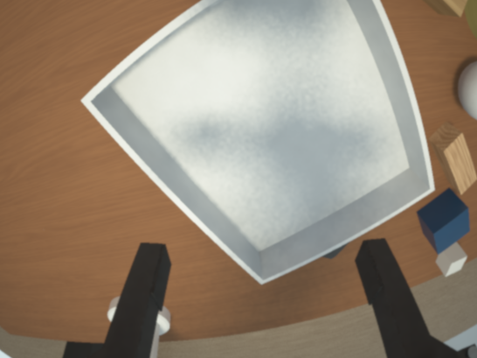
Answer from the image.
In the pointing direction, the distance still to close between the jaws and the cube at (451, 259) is 13cm.
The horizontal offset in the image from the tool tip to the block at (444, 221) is 22cm right.
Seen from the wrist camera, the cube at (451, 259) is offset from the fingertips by 30cm right.
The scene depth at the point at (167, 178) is 20cm.
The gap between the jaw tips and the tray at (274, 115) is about 14cm.
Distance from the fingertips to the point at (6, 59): 25cm.
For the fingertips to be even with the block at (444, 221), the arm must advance 12cm.
